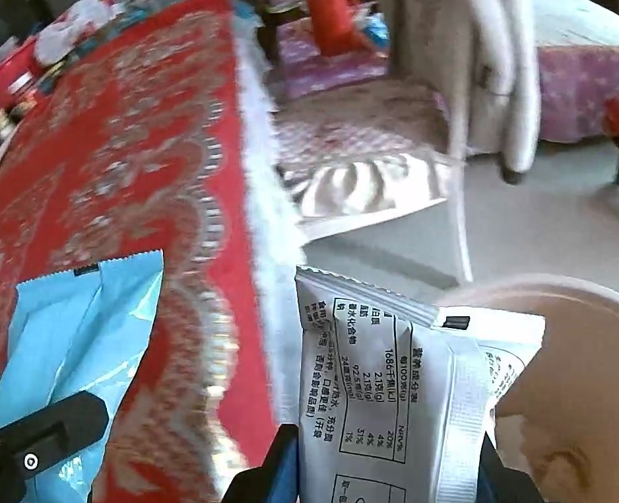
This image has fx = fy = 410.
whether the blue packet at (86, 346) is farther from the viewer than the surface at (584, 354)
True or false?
False.
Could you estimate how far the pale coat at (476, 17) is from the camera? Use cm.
46.0cm.
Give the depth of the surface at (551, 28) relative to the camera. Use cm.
112.4cm.
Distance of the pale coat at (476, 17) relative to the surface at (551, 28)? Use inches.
40.9in.
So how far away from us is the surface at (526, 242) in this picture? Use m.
1.070m.
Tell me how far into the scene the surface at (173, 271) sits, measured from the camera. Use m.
0.285m.
